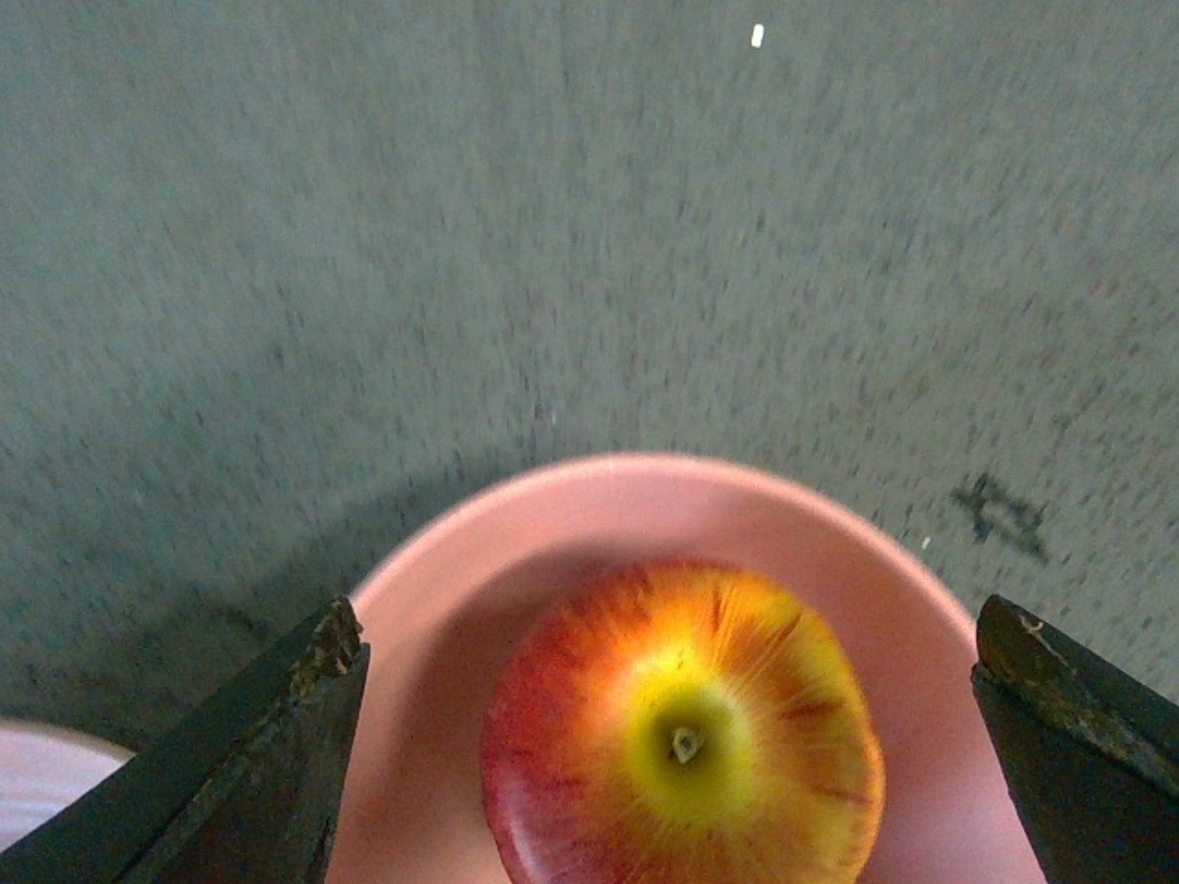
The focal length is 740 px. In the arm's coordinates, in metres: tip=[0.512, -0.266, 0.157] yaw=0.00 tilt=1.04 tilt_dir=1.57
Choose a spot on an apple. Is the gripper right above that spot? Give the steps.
Apple: pixel (682, 735)
Where the gripper would land: (640, 645)
Offset right in the image ≈ 0.006 m
Offset up in the image ≈ -0.014 m
Image right, in the arm's axes = (cos(yaw), sin(yaw)) = (cos(0.00), sin(0.00)) = (1.000, 0.000)
Image up, in the arm's axes = (-sin(yaw), cos(yaw)) = (0.000, 1.000)
Move = offset right · image right + offset up · image up = 0.006 · (1.000, 0.000) + (-0.014) · (0.000, 1.000) = (0.006, -0.014) m
New position = tip + move = (0.512, -0.266) + (0.006, -0.014) = (0.518, -0.280) m
Distance to move = √(0.006² + (-0.014)²) = 0.015 m
Lined up (within 0.02 m)? 0.015 < 0.02, so yes
